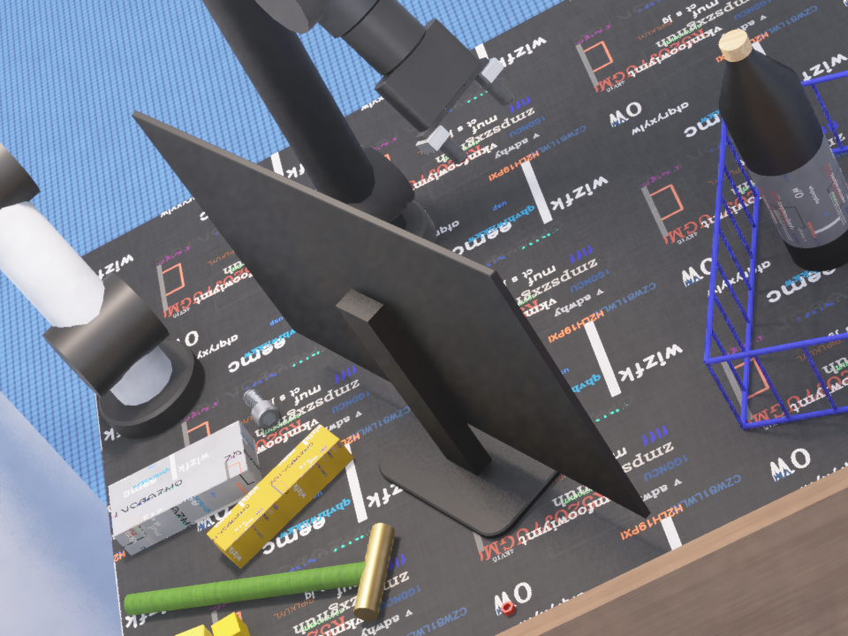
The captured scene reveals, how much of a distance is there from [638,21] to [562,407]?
2.917ft

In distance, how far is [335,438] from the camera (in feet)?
7.964

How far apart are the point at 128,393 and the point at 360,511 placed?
39.6 centimetres

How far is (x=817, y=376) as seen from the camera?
2.129 meters

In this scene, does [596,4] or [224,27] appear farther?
[596,4]

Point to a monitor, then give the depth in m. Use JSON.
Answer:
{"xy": [416, 335], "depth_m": 2.167}

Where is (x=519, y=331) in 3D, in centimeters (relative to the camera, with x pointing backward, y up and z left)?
(-191.7, -1.2, -8.7)

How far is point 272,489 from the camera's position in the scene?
2.419 meters

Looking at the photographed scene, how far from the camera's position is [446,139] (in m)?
2.074

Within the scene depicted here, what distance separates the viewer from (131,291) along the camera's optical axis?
2563 mm

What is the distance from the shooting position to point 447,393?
225.8cm

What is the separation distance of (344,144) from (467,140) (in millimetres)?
294

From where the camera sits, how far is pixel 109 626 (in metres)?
3.065

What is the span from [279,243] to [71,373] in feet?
5.462

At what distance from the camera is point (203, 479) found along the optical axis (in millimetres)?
2480

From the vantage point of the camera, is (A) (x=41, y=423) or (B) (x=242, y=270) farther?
(A) (x=41, y=423)

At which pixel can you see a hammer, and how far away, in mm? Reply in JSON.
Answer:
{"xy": [284, 584], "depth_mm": 2333}

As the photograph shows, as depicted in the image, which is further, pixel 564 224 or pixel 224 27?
pixel 564 224

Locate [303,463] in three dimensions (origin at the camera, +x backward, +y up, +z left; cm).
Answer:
(-242.4, -16.7, 13.8)
